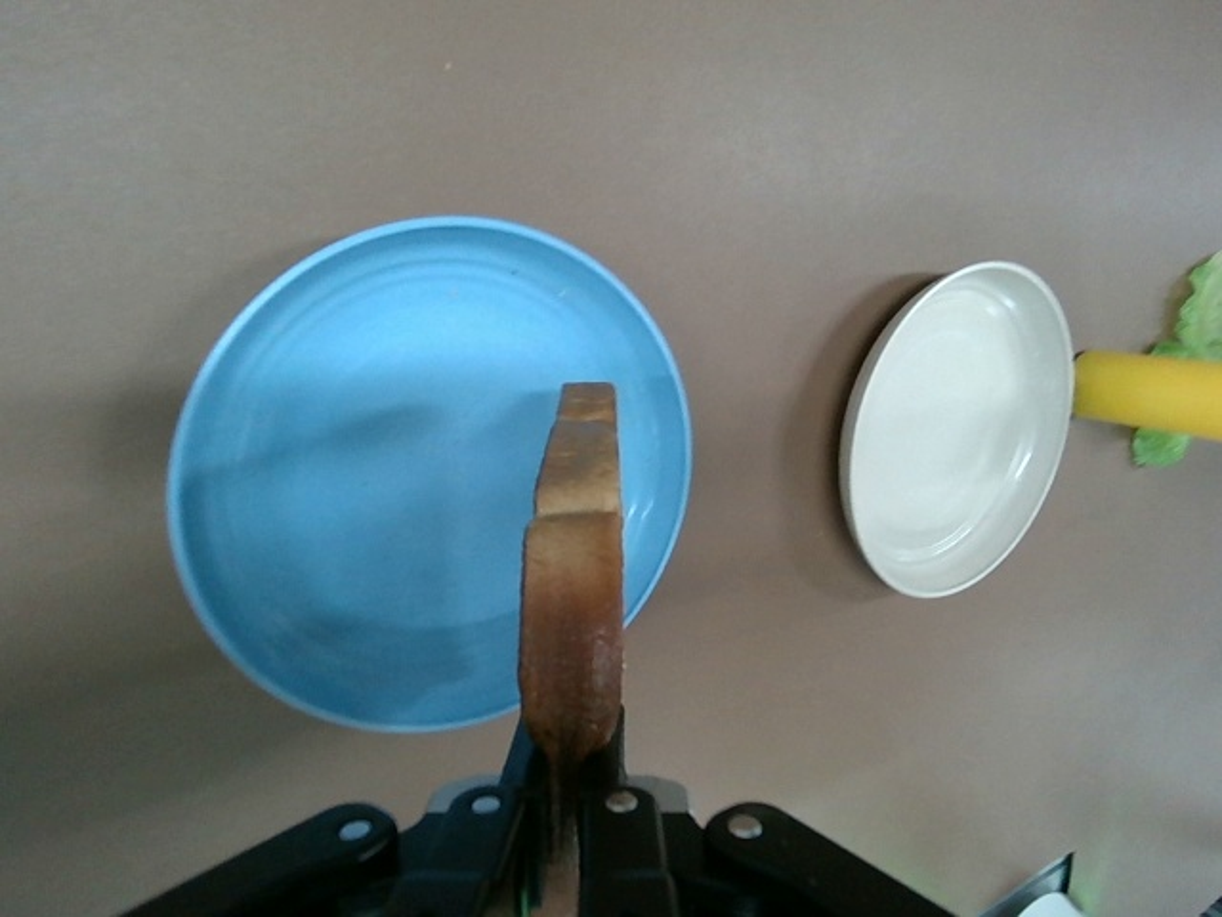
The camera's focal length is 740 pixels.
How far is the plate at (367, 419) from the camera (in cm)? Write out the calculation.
Physical size ≈ 19.7 cm
Edges: (208, 632), (643, 308)
Size in pixels = √((643 − 208)² + (632 − 308)²) = 542 px
Distance = focal length × physical size ÷ size in pixels = 740 × 19.7 ÷ 542 = 26.9 cm
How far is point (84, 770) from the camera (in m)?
0.26
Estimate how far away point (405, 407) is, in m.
0.28
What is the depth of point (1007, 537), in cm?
47.7
